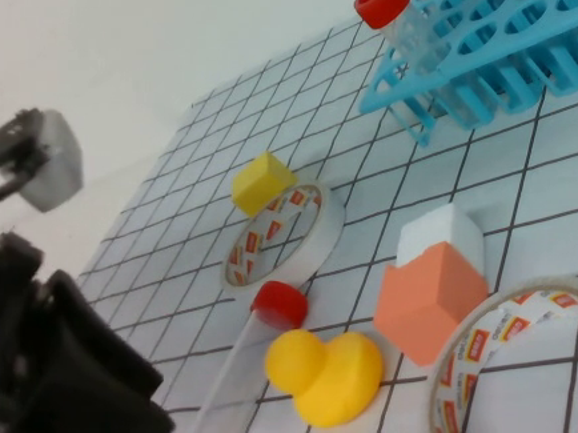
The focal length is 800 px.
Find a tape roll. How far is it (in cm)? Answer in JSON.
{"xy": [544, 355], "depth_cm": 32.3}
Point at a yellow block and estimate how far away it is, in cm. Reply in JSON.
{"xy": [263, 181], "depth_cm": 56.0}
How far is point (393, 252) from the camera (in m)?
0.447
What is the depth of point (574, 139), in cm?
40.6
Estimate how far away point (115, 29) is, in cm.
88.8
